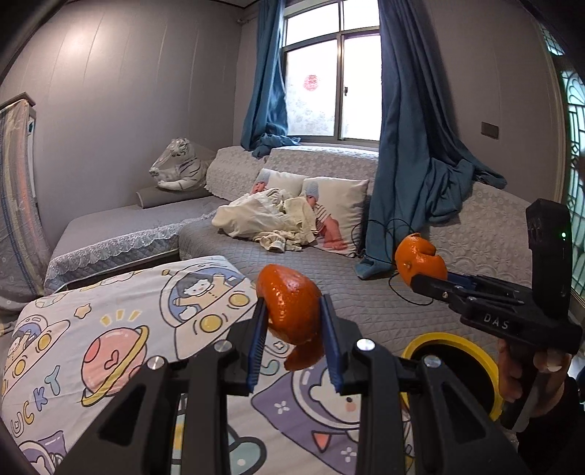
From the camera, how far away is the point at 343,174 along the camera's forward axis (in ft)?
4.00

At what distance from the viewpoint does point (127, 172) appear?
1.63m

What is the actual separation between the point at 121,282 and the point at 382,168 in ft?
3.73

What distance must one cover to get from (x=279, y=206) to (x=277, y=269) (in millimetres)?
1058

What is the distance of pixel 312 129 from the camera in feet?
5.93

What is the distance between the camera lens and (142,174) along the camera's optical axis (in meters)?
1.75

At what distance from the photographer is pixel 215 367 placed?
6.8 centimetres

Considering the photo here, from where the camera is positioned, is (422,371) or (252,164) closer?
(422,371)

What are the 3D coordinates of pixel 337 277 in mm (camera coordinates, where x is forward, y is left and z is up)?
(844, -169, -111)

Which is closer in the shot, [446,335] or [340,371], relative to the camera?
[340,371]

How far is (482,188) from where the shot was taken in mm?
757

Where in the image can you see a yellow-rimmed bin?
(475, 351)

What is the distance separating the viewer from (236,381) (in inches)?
2.63

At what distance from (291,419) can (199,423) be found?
0.26 meters

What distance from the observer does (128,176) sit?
1.65 m

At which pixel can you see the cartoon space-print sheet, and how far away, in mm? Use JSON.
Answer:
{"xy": [110, 329], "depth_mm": 321}

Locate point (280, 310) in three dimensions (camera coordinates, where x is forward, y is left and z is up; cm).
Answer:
(10.5, 0.6, -3.0)

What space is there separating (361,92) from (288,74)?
33.01 inches

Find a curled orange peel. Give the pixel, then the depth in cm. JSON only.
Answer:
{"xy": [289, 307], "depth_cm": 10.6}

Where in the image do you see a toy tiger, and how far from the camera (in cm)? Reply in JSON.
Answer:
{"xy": [179, 168], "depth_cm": 184.4}

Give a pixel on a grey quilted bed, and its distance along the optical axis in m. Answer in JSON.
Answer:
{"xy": [366, 292], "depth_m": 0.747}

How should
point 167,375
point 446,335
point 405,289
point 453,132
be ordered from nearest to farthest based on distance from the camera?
point 167,375 → point 446,335 → point 405,289 → point 453,132
